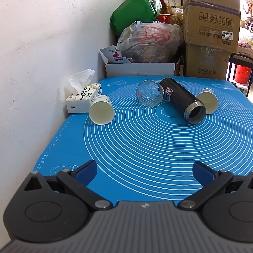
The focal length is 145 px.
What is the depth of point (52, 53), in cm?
32.1
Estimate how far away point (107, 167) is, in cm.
27.3
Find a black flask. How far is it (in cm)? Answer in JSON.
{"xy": [184, 100], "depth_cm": 36.6}
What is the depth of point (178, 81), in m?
0.625
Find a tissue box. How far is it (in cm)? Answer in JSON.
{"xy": [83, 97], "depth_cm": 41.0}
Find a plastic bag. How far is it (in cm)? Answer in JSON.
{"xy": [149, 45], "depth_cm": 66.7}
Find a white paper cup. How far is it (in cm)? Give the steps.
Position in the image: (101, 111)
Edge pixels: (95, 98), (106, 124)
Span in pixels = sqrt((106 - 95)^2 + (124 - 98)^2) = 28 px
True span: about 7.4 cm
Distance = focal length * true span / span in pixels = 145 * 7.4 / 28 = 38.3 cm
